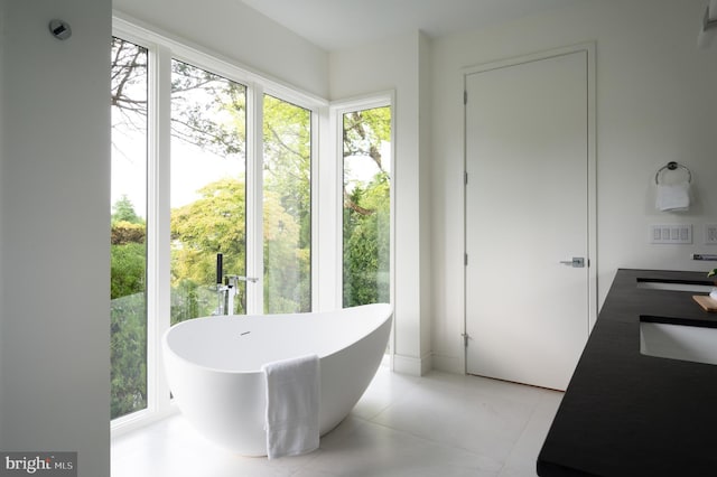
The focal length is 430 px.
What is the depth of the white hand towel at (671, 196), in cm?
256.6
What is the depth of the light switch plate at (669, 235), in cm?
265.0
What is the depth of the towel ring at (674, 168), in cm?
264.6
